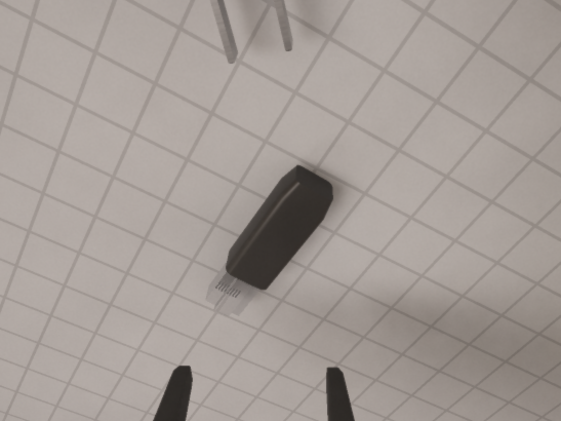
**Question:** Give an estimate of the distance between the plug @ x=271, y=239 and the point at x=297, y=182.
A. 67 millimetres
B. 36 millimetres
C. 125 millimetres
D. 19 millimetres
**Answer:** D.

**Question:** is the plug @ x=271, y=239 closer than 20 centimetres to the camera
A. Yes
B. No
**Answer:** A.

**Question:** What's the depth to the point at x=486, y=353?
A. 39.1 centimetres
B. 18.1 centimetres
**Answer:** B.

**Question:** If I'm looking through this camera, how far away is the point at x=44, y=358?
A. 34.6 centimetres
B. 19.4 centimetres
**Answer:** B.

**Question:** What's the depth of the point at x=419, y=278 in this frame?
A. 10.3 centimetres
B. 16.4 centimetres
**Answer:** B.

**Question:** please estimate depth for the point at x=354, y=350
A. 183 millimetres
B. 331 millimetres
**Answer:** A.

